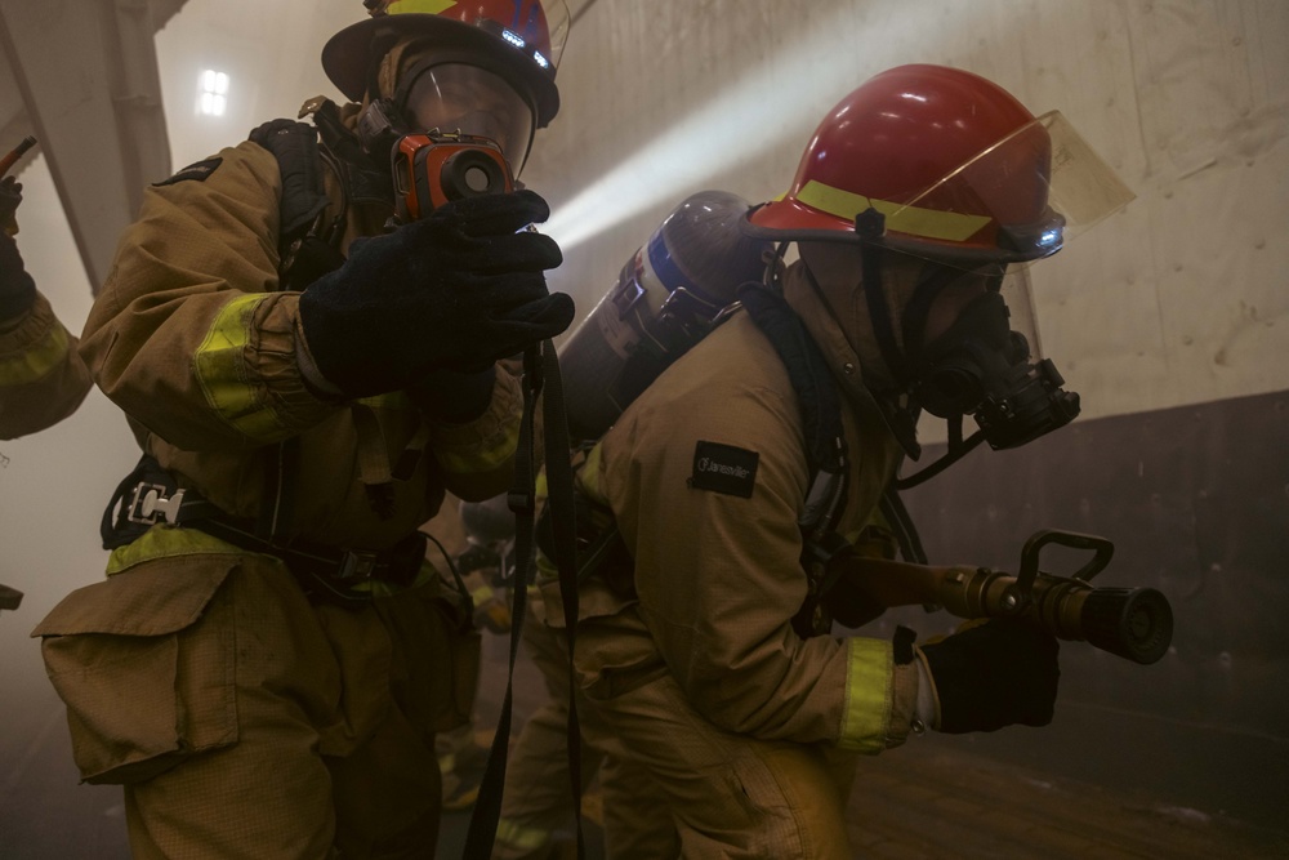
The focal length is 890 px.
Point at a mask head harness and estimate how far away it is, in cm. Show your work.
Location: (963, 360)
Opposite edges: (855, 221), (1035, 437)
Apparent size = √((1035 − 855)² + (437 − 221)²) = 281 px
Actual size ≈ 28.7 cm
Depth = focal length × actual size / apparent size = 890 × 28.7 / 281 = 90.9 cm
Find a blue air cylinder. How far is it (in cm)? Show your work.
Location: (658, 307)
Opposite edges: (570, 433), (745, 201)
Apparent size = √((745 − 570)² + (433 − 201)²) = 291 px
Actual size ≈ 35.9 cm
Depth = focal length × actual size / apparent size = 890 × 35.9 / 291 = 109.8 cm
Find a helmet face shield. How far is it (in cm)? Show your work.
Location: (1011, 199)
Opposite edges: (887, 240), (1111, 168)
Apparent size = √((1111 − 887)² + (240 − 168)²) = 235 px
Actual size ≈ 24.6 cm
Depth = focal length × actual size / apparent size = 890 × 24.6 / 235 = 93.2 cm
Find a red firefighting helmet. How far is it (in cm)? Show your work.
Location: (945, 173)
Opposite edges: (798, 168), (1118, 178)
Apparent size = √((1118 − 798)² + (178 − 168)²) = 320 px
Actual size ≈ 33.9 cm
Depth = focal length × actual size / apparent size = 890 × 33.9 / 320 = 94.3 cm
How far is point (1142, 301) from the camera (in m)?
1.319
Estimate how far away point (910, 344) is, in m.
0.921
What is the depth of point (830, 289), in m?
0.955
